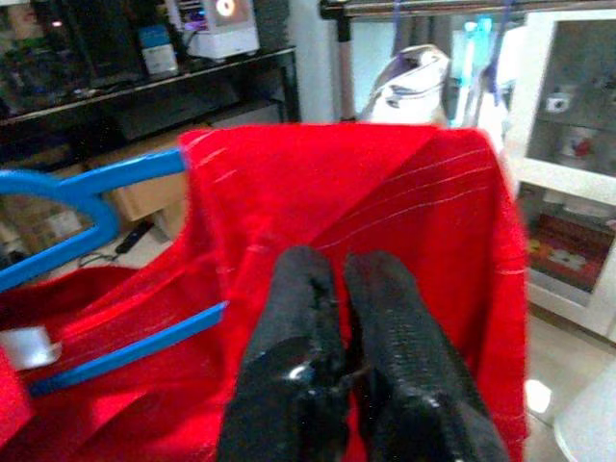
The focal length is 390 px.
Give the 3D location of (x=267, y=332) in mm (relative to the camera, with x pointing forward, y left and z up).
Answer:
(65, 7, -18)

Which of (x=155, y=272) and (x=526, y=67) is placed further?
(x=526, y=67)

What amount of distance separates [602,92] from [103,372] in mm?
1056

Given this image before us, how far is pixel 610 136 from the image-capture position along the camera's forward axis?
0.86m

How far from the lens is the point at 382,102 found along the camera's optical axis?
18.21 inches

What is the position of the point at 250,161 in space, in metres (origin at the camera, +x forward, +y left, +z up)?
(0.118, 0.017, 0.020)

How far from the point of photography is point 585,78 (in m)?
0.84

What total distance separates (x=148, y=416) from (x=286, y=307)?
0.462ft

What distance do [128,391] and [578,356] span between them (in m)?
1.18

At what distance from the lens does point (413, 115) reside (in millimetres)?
451

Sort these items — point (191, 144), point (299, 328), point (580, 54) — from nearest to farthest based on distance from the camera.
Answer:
point (299, 328) → point (191, 144) → point (580, 54)

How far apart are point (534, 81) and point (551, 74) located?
0.04m

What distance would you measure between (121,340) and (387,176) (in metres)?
0.13

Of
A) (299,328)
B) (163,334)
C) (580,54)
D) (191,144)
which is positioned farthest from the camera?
(580,54)

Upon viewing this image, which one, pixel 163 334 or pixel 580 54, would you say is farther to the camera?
pixel 580 54

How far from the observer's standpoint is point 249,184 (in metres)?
0.12

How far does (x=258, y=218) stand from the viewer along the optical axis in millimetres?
121

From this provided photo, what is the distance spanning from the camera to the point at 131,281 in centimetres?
15.6

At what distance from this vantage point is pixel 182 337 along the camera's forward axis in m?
0.16

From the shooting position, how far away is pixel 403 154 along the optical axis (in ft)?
0.39

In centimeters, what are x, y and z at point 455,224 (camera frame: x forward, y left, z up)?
(12.7, -4.9, 0.1)

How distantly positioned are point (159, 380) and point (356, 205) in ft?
0.39

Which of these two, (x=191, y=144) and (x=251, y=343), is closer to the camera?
(x=251, y=343)
